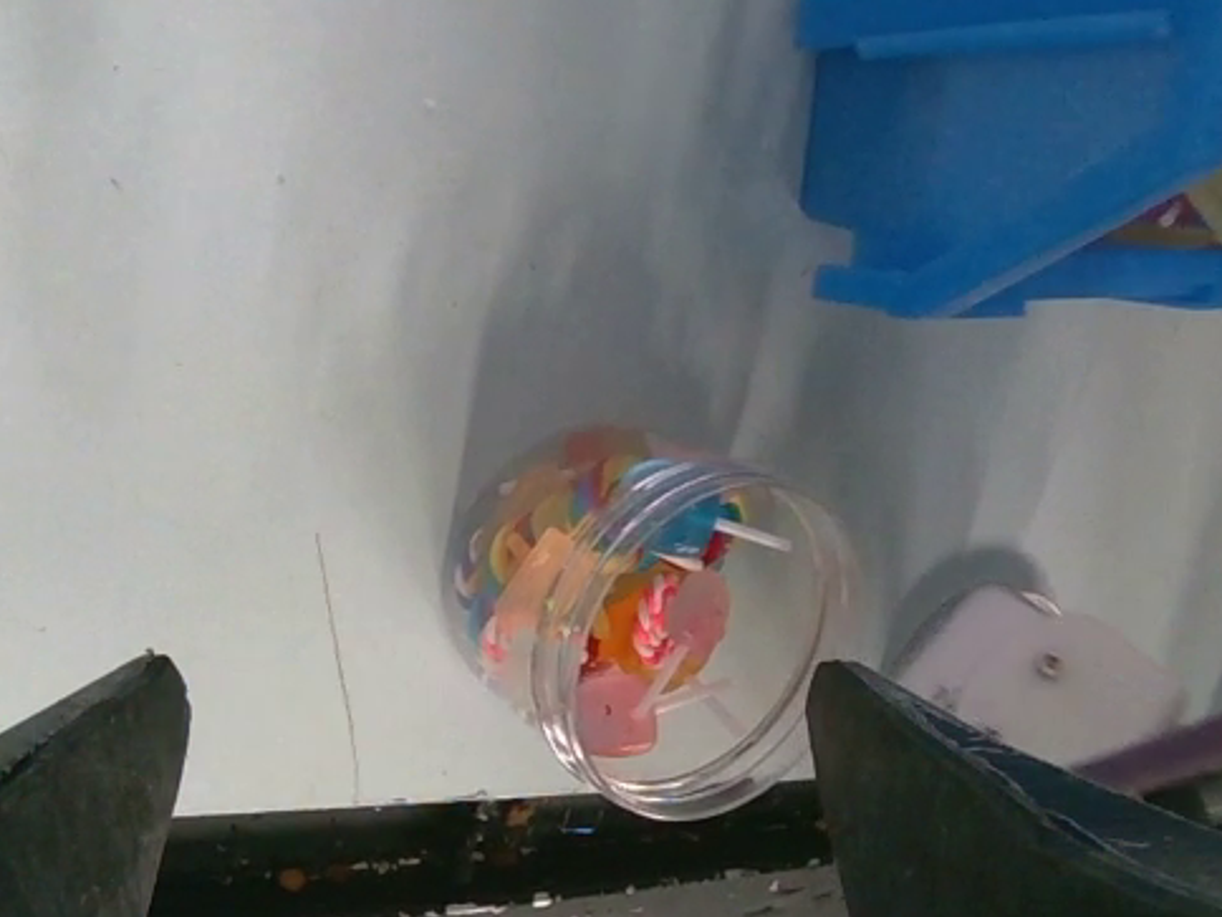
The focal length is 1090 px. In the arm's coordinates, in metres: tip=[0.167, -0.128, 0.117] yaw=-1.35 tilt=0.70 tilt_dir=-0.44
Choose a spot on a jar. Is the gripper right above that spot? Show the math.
Jar: at (619, 655)
Where the gripper would land: (262, 480)
Offset right in the image ≈ 0.077 m
Offset up in the image ≈ -0.047 m
Image right, in the arm's axes = (cos(yaw), sin(yaw)) = (cos(-1.35), sin(-1.35)) = (0.219, -0.976)
Image up, in the arm's axes = (-sin(yaw), cos(yaw)) = (0.976, 0.219)
Move = offset right × image right + offset up × image up = 0.077 × (0.219, -0.976) + (-0.047) × (0.976, 0.219) = (-0.029, -0.085) m
New position = tip + move = (0.167, -0.128) + (-0.029, -0.085) = (0.138, -0.213) m
Distance to move = √((-0.029)² + (-0.085)²) = 0.090 m
Lined up (within 0.02 m)? 0.090 ≥ 0.02, so no
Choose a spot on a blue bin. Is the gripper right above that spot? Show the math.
Blue bin: at (1036, 71)
Where the gripper would land: (262, 480)
Offset right in the image ≈ 0.140 m
Offset up in the image ≈ 0.084 m
Image right, in the arm's axes = (cos(yaw), sin(yaw)) = (cos(-1.35), sin(-1.35)) = (0.219, -0.976)
Image up, in the arm's axes = (-sin(yaw), cos(yaw)) = (0.976, 0.219)
Move = offset right × image right + offset up × image up = 0.140 × (0.219, -0.976) + 0.084 × (0.976, 0.219) = (0.113, -0.118) m
New position = tip + move = (0.167, -0.128) + (0.113, -0.118) = (0.280, -0.246) m
Distance to move = √(0.113² + (-0.118)²) = 0.163 m
Lined up (within 0.02 m)? 0.163 ≥ 0.02, so no
